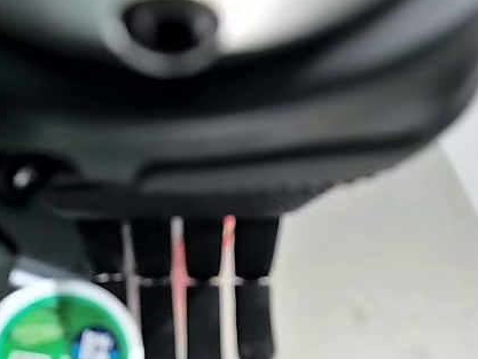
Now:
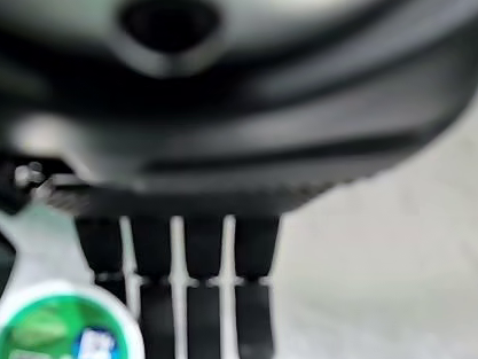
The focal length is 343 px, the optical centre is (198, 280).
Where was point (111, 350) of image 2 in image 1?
moved
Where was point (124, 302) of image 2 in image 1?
on the gripper
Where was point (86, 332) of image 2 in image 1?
moved
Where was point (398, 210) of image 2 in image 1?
out of view
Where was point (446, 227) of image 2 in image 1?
out of view
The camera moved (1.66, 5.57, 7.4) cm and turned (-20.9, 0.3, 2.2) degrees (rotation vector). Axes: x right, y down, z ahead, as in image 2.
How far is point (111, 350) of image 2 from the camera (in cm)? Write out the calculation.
Match in image 1: it moved, so can't triangulate
Depth ≈ 10.1 cm
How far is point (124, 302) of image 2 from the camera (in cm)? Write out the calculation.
Match in image 1: it moves with the camera, so can't triangulate
Depth ≈ 12.3 cm
